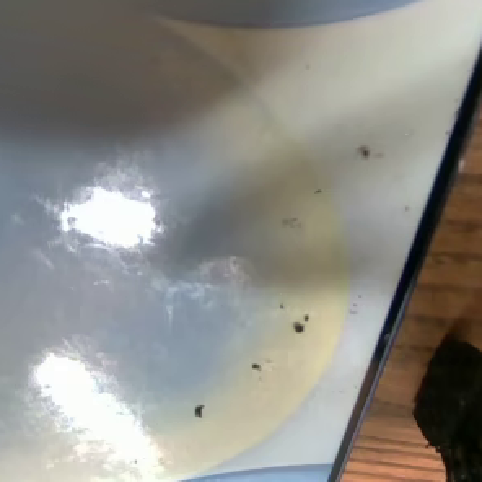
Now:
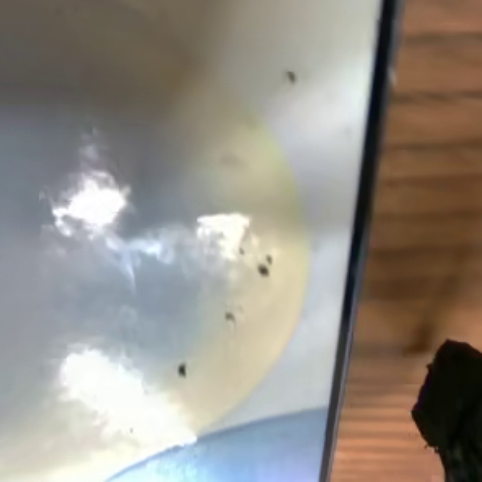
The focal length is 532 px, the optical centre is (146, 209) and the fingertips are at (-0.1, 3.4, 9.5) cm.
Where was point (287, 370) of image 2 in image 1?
[301, 424]
